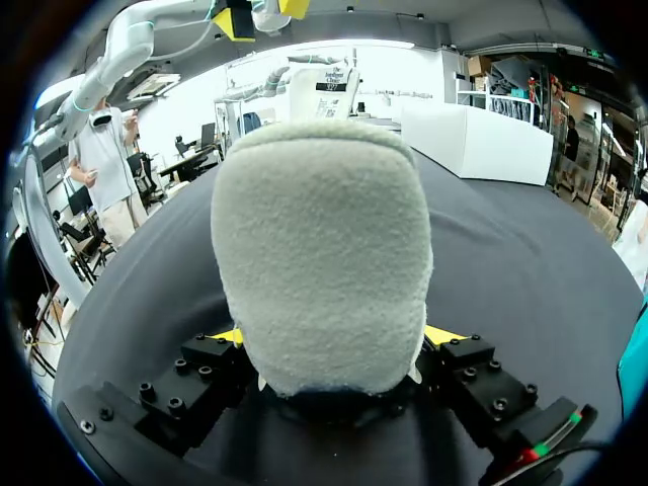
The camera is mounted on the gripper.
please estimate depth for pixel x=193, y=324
131 millimetres

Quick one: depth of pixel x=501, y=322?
114 millimetres

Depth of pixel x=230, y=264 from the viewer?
56 millimetres

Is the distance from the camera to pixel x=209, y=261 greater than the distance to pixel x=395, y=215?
yes

